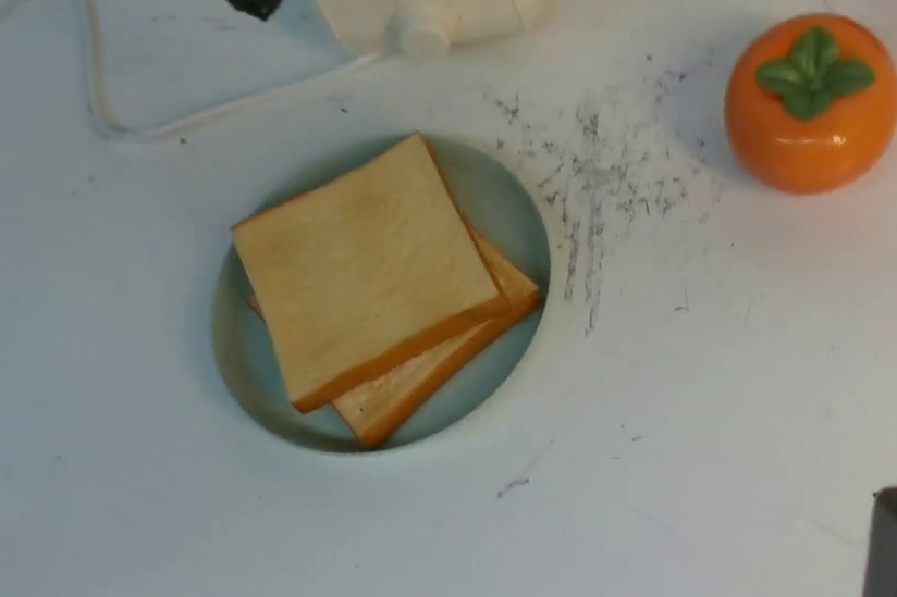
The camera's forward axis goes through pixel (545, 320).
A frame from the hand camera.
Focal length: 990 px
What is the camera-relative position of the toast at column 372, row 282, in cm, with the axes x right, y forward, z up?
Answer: (-8.7, 49.5, 2.0)
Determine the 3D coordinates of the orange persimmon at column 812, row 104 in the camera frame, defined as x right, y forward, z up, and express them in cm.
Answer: (12.3, 45.6, 10.0)
